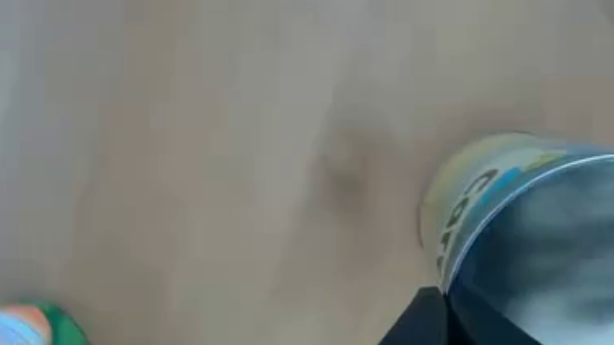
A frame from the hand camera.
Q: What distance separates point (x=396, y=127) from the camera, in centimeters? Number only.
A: 21.8
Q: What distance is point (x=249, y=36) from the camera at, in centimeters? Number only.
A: 23.1
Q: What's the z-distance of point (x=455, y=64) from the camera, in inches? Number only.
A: 8.2
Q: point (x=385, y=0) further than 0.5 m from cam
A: No.
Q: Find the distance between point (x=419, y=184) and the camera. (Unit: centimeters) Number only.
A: 21.7
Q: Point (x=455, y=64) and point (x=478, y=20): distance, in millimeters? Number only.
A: 19
